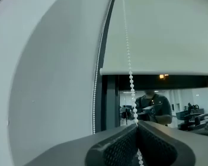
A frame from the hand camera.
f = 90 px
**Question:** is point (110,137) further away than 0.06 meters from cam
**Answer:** yes

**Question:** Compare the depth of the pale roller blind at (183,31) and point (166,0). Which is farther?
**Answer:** point (166,0)

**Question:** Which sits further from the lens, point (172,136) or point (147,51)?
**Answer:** point (147,51)

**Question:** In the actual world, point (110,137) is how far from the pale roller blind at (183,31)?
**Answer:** 0.482 meters

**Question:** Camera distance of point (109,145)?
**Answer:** 0.063 meters

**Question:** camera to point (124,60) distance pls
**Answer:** 0.274 meters

